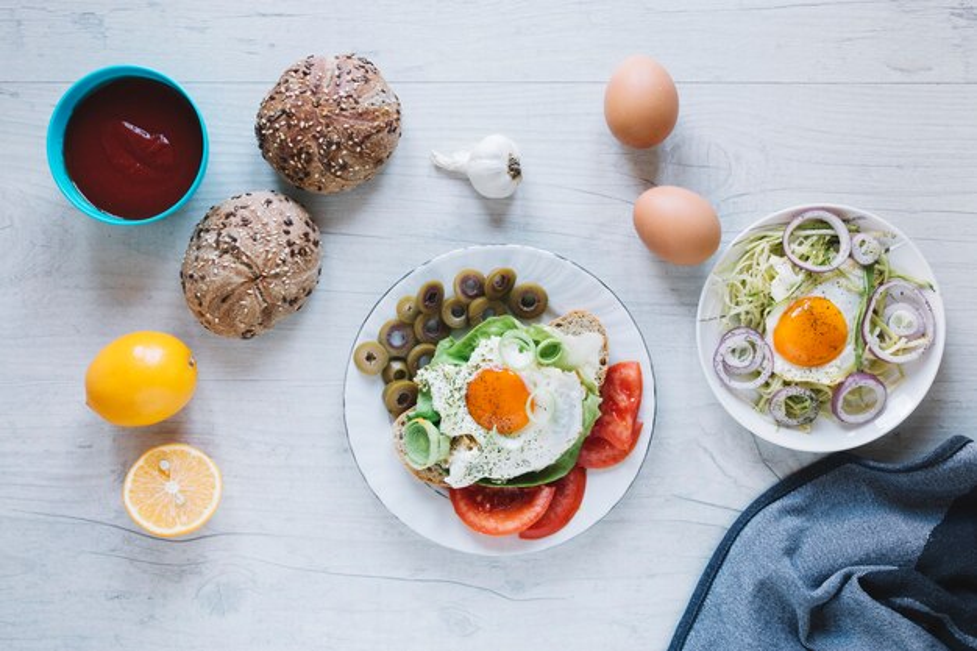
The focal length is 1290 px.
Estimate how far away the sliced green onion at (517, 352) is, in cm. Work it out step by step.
Opposite edges: (517, 329), (517, 369)
Actual span ~ 2.6 cm
Span in the image = 369 - 329 = 40 px
Depth = focal length * actual span / span in the image = 1290 * 2.6 / 40 = 83.8 cm
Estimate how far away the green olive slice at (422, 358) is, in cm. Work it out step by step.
Opposite edges: (408, 371), (435, 346)
Actual span ~ 2.4 cm
Span in the image = sqrt((435 - 408)**2 + (371 - 346)**2) = 37 px
Depth = focal length * actual span / span in the image = 1290 * 2.4 / 37 = 83.7 cm
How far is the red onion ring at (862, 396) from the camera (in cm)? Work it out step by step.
Opposite edges: (831, 399), (887, 399)
Actual span ~ 3.7 cm
Span in the image = 887 - 831 = 56 px
Depth = focal length * actual span / span in the image = 1290 * 3.7 / 56 = 85.2 cm
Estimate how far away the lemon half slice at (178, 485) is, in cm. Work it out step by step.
Opposite edges: (122, 489), (223, 489)
Actual span ~ 6.9 cm
Span in the image = 223 - 122 = 101 px
Depth = focal length * actual span / span in the image = 1290 * 6.9 / 101 = 88.1 cm
